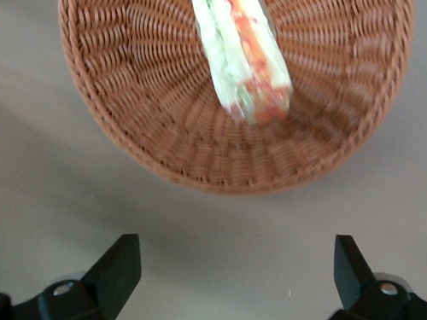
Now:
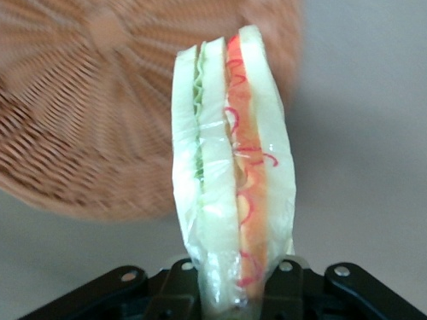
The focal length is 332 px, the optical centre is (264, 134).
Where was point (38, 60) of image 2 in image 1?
[173, 61]
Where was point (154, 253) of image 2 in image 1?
[247, 225]
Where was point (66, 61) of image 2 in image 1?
[197, 63]
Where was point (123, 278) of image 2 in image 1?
on the gripper
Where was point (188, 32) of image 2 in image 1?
[306, 44]
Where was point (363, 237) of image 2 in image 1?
out of view
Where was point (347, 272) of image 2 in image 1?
on the gripper
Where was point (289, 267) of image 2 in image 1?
on the gripper
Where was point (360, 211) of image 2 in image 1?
out of view
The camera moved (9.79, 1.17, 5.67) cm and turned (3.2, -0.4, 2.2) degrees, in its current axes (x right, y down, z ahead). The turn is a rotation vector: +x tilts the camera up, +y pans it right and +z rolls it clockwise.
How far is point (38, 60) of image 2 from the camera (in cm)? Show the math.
Same point in image 1: (173, 61)
Lens distortion: small
Corrected for the turn = (173, 61) rotated by (-3.2, 0.4, -2.2) degrees = (174, 84)
Parallax in x = 174 - 38 = 136 px
Pixels from centre = 174 - 264 = -90 px
Depth = (focal length * move right - pixels from centre * move ahead) / parallax = (332 * 9.79 - (-90) * 5.67) / 136 = (3250.28 - (-510.3)) / 136 = 3760.58 / 136 = 27.7 cm
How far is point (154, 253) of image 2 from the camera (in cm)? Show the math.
Same point in image 1: (247, 225)
Lens distortion: small
Corrected for the turn = (247, 225) rotated by (-3.2, 0.4, -2.2) degrees = (253, 246)
Parallax in x = 253 - 154 = 99 px
Pixels from centre = 253 - 264 = -11 px
Depth = (focal length * move right - pixels from centre * move ahead) / parallax = (332 * 9.79 - (-11) * 5.67) / 99 = (3250.28 - (-62.37)) / 99 = 3312.65 / 99 = 33.5 cm
